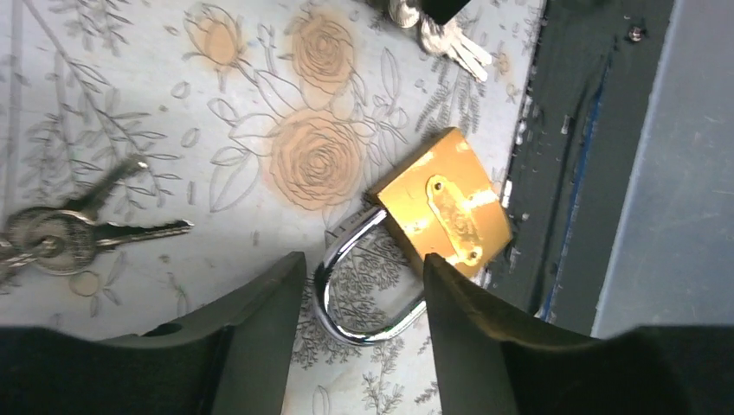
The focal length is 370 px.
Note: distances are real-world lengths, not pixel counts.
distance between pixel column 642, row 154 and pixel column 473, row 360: 10.4 inches
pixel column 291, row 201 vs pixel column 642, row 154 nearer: pixel column 291, row 201
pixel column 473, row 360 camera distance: 3.1 inches
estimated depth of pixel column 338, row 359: 6.7 inches
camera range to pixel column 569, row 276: 9.6 inches
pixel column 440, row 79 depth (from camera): 6.7 inches
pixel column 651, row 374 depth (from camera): 1.4 inches
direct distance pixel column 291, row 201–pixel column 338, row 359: 3.0 inches
